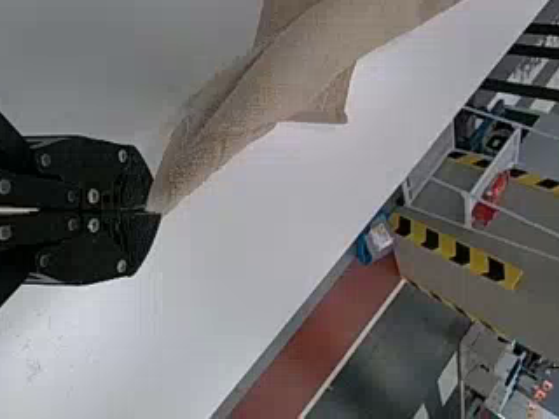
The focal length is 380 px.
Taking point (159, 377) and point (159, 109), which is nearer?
point (159, 109)

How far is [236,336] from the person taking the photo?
45.8 centimetres

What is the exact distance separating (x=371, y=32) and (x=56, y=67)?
293 millimetres

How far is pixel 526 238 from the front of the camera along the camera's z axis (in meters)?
2.032

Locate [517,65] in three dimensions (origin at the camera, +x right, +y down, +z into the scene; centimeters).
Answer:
(193.1, -116.8, 300.1)

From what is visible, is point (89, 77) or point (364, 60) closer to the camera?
point (89, 77)

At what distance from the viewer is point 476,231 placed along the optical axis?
6.908 feet

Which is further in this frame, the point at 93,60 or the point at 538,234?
the point at 538,234

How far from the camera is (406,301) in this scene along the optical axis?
337.0cm

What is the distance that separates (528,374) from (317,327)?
10.629m

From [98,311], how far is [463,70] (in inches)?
24.05

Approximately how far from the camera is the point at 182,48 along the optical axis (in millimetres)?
279

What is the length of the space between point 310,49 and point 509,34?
0.537m

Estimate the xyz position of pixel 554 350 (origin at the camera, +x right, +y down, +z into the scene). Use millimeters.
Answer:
(1601, 819, 2156)

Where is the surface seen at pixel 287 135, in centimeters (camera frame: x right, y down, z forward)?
(0.8, -7.6, 38.7)

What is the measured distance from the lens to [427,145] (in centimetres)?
61.2

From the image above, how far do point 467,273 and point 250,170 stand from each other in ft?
7.062

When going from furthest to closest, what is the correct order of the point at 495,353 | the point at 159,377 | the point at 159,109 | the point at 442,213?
the point at 495,353 > the point at 442,213 > the point at 159,377 > the point at 159,109

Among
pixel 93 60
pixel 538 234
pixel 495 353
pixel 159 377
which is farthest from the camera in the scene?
pixel 495 353

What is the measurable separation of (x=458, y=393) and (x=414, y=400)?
3.583 m

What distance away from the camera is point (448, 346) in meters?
5.448

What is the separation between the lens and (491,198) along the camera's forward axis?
6.643ft

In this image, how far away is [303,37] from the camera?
1.053ft
